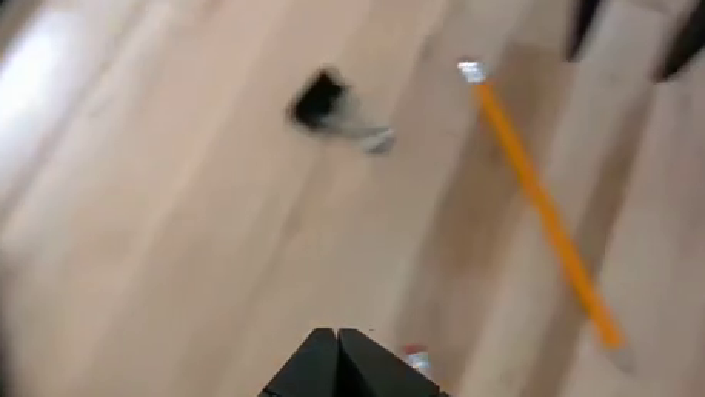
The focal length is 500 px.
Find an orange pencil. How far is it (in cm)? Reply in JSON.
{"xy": [471, 71], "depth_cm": 29.4}
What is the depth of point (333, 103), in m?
0.293
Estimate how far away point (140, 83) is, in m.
0.314
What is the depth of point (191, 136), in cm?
29.9
